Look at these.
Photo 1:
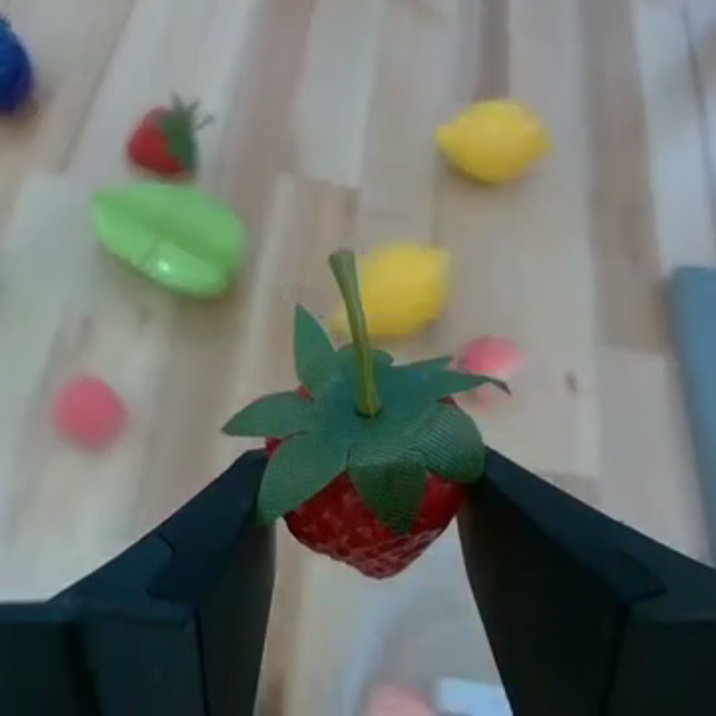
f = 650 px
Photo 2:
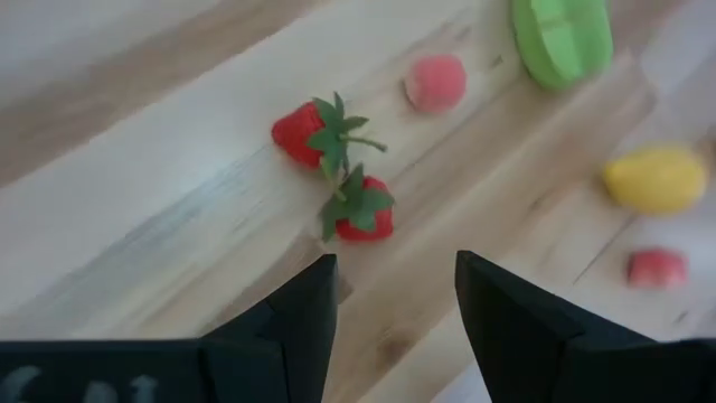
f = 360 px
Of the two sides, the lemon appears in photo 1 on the right.
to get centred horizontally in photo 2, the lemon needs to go left.
